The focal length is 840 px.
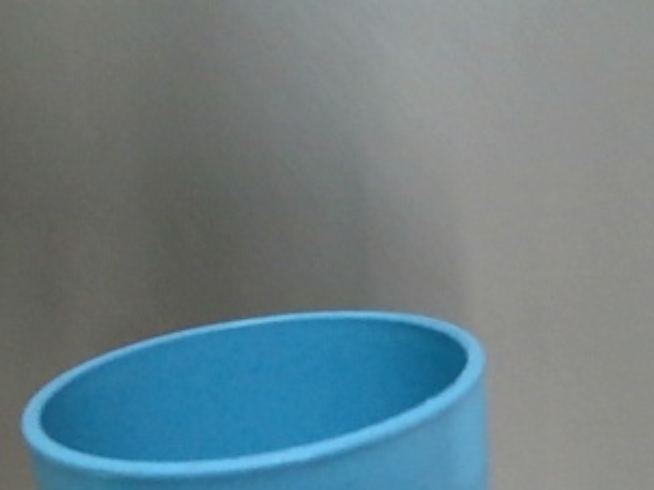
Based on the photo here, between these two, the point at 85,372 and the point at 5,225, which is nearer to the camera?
the point at 85,372

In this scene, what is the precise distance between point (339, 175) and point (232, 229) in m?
0.034

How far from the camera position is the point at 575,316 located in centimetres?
23.6

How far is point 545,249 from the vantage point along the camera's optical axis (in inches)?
9.32

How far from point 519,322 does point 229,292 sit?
83 millimetres

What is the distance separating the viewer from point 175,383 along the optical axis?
166mm

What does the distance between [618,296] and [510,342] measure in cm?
3.4

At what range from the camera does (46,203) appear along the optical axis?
9.50 inches

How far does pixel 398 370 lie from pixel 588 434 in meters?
0.095

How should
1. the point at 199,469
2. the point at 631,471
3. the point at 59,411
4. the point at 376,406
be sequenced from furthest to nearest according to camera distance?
1. the point at 631,471
2. the point at 376,406
3. the point at 59,411
4. the point at 199,469

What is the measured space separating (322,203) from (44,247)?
80 millimetres

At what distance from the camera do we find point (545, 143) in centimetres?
23.7

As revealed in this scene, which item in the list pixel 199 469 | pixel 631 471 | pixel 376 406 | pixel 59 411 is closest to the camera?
pixel 199 469

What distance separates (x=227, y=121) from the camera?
241 mm

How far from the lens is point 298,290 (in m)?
0.238

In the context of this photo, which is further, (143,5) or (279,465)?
(143,5)

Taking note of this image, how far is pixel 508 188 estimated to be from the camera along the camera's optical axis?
237mm

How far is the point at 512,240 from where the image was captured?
0.237m

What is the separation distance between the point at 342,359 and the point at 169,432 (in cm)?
3.8

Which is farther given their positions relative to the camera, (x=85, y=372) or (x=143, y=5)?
(x=143, y=5)

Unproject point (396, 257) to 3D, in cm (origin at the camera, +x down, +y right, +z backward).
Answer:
(0.4, 2.0, -23.8)

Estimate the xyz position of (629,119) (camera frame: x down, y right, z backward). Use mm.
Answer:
(-35, 85, -236)

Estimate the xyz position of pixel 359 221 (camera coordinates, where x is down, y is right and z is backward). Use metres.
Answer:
(-0.006, 0.009, -0.239)
